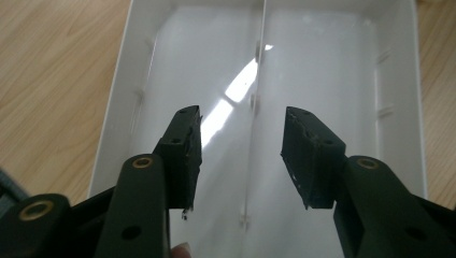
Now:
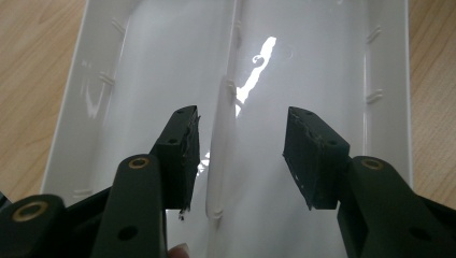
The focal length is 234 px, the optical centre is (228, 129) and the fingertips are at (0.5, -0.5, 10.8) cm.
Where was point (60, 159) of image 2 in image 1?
[100, 166]
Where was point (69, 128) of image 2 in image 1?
[108, 137]
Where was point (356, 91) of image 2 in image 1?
[369, 106]
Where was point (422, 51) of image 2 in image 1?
[426, 71]
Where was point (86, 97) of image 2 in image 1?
[122, 108]
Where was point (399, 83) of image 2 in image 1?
[409, 100]
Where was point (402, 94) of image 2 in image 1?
[412, 109]
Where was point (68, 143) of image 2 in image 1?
[106, 151]
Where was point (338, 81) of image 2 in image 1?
[351, 96]
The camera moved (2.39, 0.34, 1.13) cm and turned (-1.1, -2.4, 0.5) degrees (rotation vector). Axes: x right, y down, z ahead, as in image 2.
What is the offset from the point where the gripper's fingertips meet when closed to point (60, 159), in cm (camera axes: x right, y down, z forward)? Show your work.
Same point in image 1: (100, 166)
Lens distortion: small
Corrected for the turn = (100, 166) rotated by (1.1, 2.4, -0.5) degrees = (113, 162)
Parallax in x = 113 - 60 = 53 px
Pixels from centre = 113 - 228 = -115 px
Depth = (focal length * move right - pixels from centre * move ahead) / parallax = (234 * 2.39 - (-115) * 1.13) / 53 = (559.26 - (-129.95)) / 53 = 689.21 / 53 = 13.0 cm
Right of the camera = (x - centre x) * depth / focal length = (60 - 228) * 13.0 / 234 = -9.3 cm
Down from the camera = (y - centre y) * depth / focal length = (159 - 129) * 13.0 / 234 = 1.7 cm
Offset = (right, down, depth) - fingertips = (-9.3, 1.7, 13.0) - (0.5, -0.5, 10.8) = (-9.8, 2.2, 2.2) cm
Is that point where the fingertips would close? no
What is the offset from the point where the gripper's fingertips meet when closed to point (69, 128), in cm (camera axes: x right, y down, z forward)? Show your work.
Same point in image 1: (108, 137)
Lens distortion: small
Corrected for the turn = (108, 137) rotated by (1.1, 2.4, -0.5) degrees = (120, 133)
Parallax in x = 120 - 69 = 51 px
Pixels from centre = 120 - 228 = -108 px
Depth = (focal length * move right - pixels from centre * move ahead) / parallax = (234 * 2.39 - (-108) * 1.13) / 51 = (559.26 - (-122.04)) / 51 = 681.3 / 51 = 13.4 cm
Right of the camera = (x - centre x) * depth / focal length = (69 - 228) * 13.4 / 234 = -9.1 cm
Down from the camera = (y - centre y) * depth / focal length = (128 - 129) * 13.4 / 234 = -0.1 cm
Offset = (right, down, depth) - fingertips = (-9.1, -0.1, 13.4) - (0.5, -0.5, 10.8) = (-9.6, 0.4, 2.6) cm
Is that point where the fingertips would close? no
